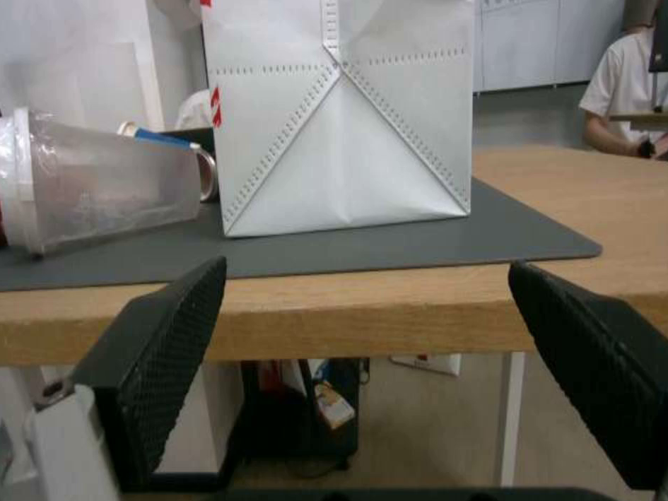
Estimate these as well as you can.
camera range to the spot at (291, 374) (centimeters):
123
estimated 3D distance, the spot at (415, 460) to the bag at (343, 118) (centimeters):
107
estimated depth of the spot at (537, 292) (centimeters):
10
the bag at (343, 118)/the spot at (277, 379) farther from lens:
spot at (277, 379)
depth reading for the spot at (415, 460) (centimeters):
112
3D distance between the spot at (99, 219) and the spot at (277, 379) (centimeters):
107
the spot at (99, 219) camera depth (centimeters):
30
